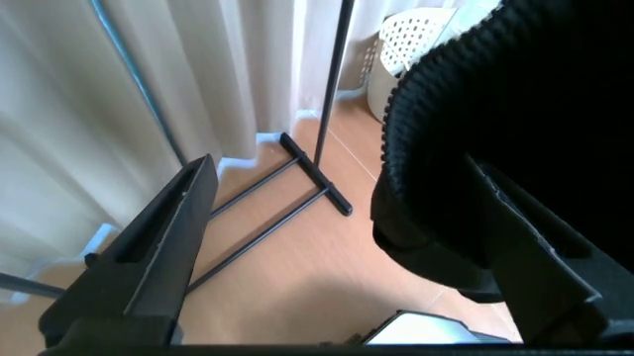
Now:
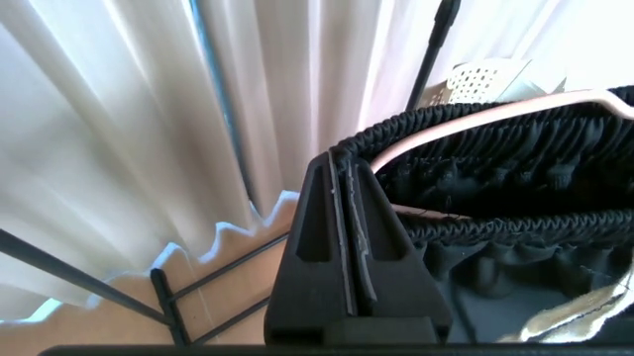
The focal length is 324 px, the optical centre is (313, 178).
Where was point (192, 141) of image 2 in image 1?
[103, 111]
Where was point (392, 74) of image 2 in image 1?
[321, 26]
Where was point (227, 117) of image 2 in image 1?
[139, 80]
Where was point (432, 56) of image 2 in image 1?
[349, 0]
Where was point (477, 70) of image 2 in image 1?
[409, 20]
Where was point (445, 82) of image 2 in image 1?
[377, 34]
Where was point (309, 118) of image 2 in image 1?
[236, 77]
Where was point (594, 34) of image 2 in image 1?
out of view
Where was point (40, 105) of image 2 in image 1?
out of view
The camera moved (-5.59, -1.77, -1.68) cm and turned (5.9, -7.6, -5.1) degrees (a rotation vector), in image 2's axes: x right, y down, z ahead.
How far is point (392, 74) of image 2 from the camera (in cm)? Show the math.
In image 1: (321, 26)
Lens distortion: small
With the camera's turn undone = (321, 26) rotated by (-5.9, 7.6, 5.1) degrees = (375, 66)
Shift in x = 375 - 392 = -17 px
Pixels from centre = 375 - 313 = 62 px
Depth = (focal length * move right - pixels from centre * move ahead) / shift = (324 * (-5.59) - 62 * (-1.68)) / (-17) = (-1811.16 - (-104.16)) / (-17) = -1707 / (-17) = 100.4 cm
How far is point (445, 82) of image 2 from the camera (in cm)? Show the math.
In image 1: (377, 34)
Lens distortion: small
With the camera's turn undone = (377, 34) rotated by (-5.9, 7.6, 5.1) degrees = (431, 76)
Shift in x = 431 - 445 = -14 px
Pixels from centre = 431 - 313 = 118 px
Depth = (focal length * move right - pixels from centre * move ahead) / shift = (324 * (-5.59) - 118 * (-1.68)) / (-14) = (-1811.16 - (-198.24)) / (-14) = -1612.92 / (-14) = 115.2 cm
